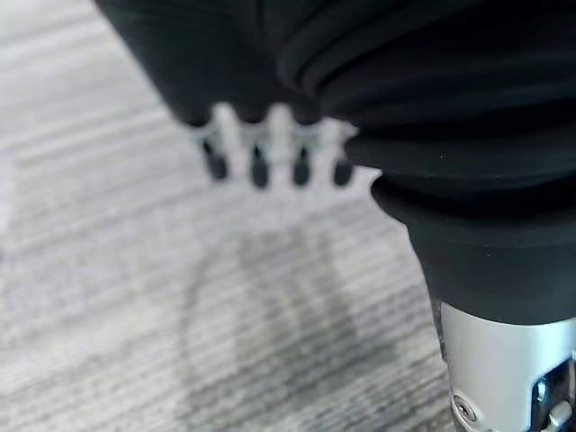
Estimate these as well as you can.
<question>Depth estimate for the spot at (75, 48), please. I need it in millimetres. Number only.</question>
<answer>372</answer>
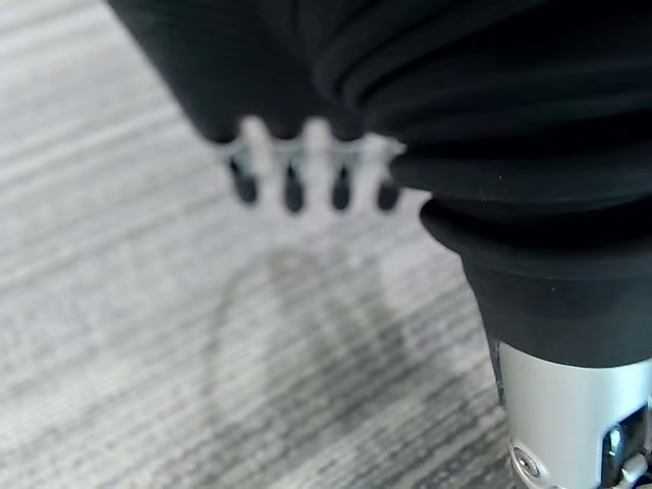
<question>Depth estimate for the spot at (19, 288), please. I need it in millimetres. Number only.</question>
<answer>219</answer>
